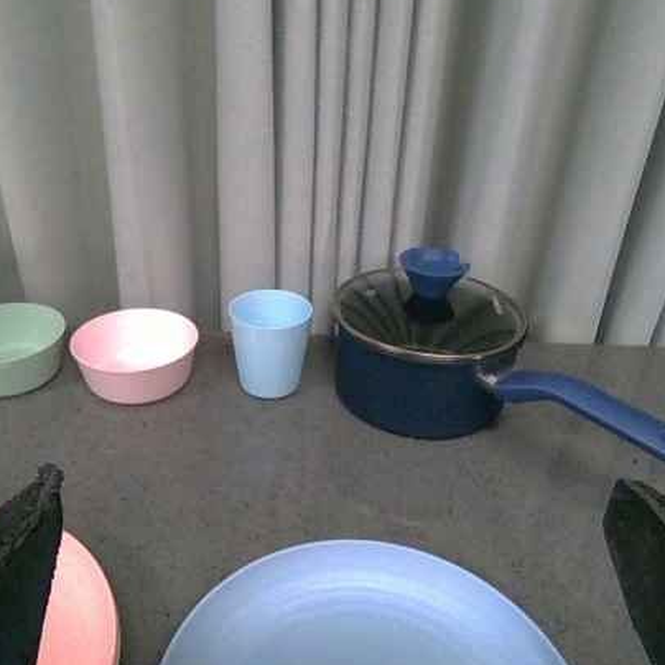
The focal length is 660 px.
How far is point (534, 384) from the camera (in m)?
0.49
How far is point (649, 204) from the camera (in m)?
0.65
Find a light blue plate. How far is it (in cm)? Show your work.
Position in the image: (371, 647)
Opposite edges: (172, 638), (548, 638)
Apparent size = 548 - 172 = 376 px
Real size ~ 20.9 cm
Distance = focal length * real size / apparent size = 660 * 20.9 / 376 = 36.7 cm
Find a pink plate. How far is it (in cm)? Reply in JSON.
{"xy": [84, 606], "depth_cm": 37.4}
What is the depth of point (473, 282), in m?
0.62
